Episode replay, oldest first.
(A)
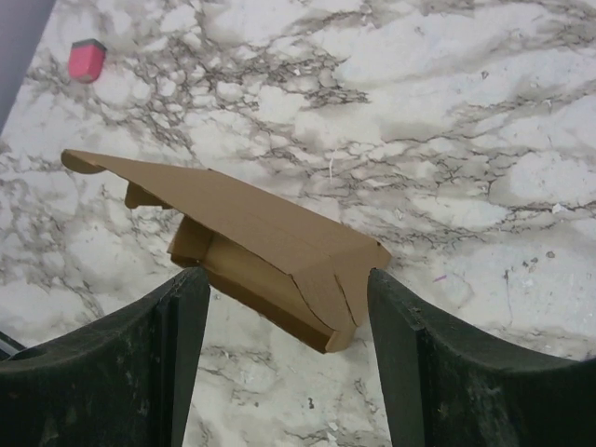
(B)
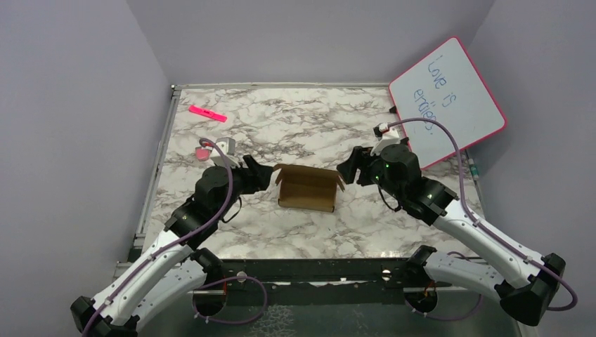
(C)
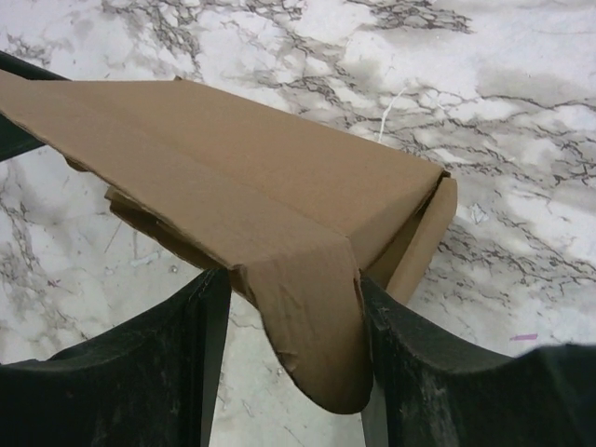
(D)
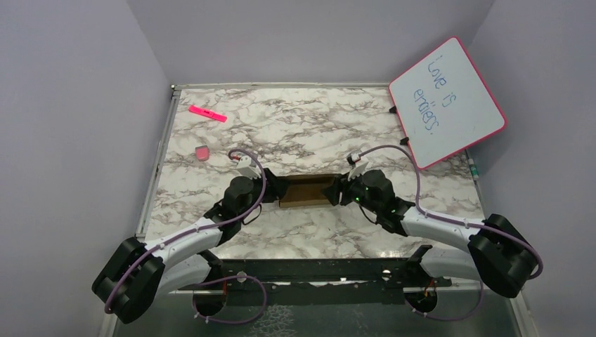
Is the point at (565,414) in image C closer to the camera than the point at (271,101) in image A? Yes
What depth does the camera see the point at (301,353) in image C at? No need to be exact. 0.10 m
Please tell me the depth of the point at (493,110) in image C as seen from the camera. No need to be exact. 0.23 m
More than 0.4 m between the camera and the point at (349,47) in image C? No
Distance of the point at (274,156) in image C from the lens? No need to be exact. 0.17 m
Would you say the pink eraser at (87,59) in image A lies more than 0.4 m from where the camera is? Yes
